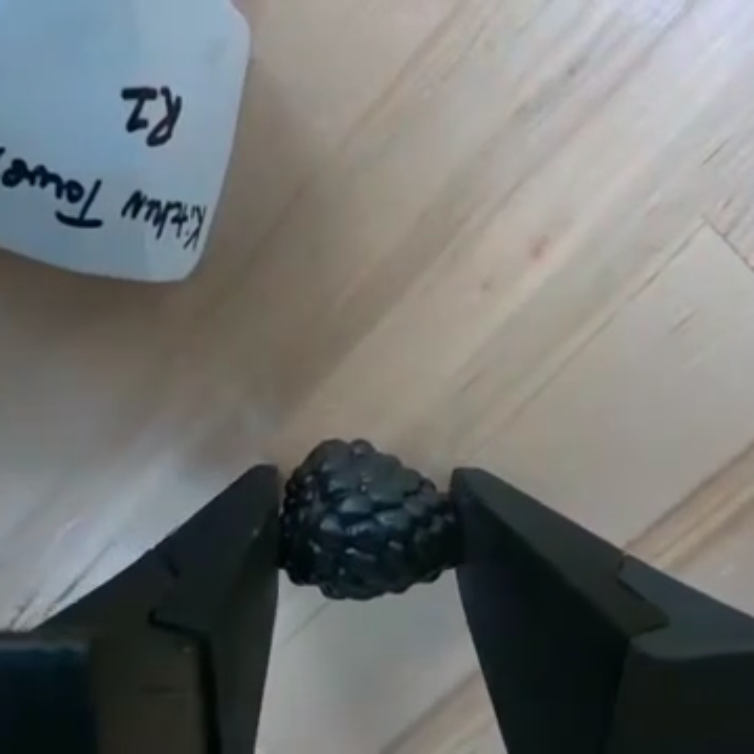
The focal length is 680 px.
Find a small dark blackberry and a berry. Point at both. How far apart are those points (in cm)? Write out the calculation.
Small dark blackberry: pixel (367, 520), depth ≈ 9.3 cm
Berry: pixel (317, 522), depth ≈ 9.4 cm
Gap in the image plane ≈ 0.7 cm
Depth gap = 9.4 − 9.3 = 0.1 cm
Straight-line distance = √(gap in the image plane² + depth gap²) = √(0.7² + 0.1²) = 0.7 cm
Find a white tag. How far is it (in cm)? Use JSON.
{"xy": [40, 126], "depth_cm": 6.7}
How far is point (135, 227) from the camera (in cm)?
8.2
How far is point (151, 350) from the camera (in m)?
0.106
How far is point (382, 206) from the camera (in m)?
0.096
